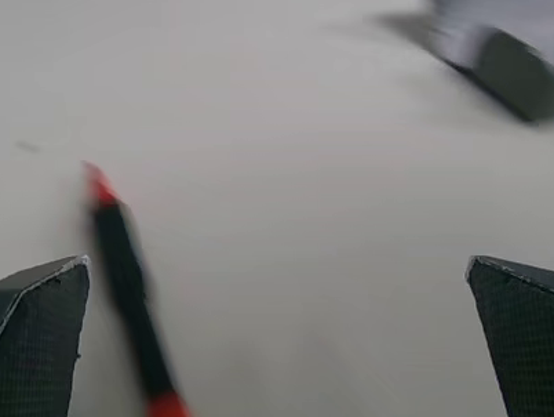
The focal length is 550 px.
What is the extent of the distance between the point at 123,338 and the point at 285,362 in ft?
0.16

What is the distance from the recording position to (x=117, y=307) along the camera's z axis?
0.539 feet

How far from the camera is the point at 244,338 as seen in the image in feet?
0.53

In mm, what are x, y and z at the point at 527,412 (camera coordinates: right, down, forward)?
(38, 31, 85)

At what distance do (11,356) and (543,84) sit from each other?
0.25 metres

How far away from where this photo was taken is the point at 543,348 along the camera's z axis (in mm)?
81

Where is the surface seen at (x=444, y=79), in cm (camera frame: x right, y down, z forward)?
(8.6, -6.7, 29.1)

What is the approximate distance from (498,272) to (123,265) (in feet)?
0.38

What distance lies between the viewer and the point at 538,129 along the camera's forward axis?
0.26 metres

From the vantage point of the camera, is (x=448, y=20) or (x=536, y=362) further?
(x=448, y=20)

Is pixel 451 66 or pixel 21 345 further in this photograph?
pixel 451 66

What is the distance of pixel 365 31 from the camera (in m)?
0.33

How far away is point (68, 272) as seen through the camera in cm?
8.9

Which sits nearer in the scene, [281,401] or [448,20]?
[281,401]

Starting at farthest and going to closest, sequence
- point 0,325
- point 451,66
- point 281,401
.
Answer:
point 451,66 > point 281,401 > point 0,325

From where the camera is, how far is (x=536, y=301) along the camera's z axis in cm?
8.3

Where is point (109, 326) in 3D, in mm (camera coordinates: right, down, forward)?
(-51, 36, 160)

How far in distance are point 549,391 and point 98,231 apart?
5.68 inches

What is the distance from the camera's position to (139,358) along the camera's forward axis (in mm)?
150

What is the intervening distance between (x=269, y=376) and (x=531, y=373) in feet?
0.27

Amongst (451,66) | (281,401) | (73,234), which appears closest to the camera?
(281,401)

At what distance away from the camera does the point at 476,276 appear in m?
0.10
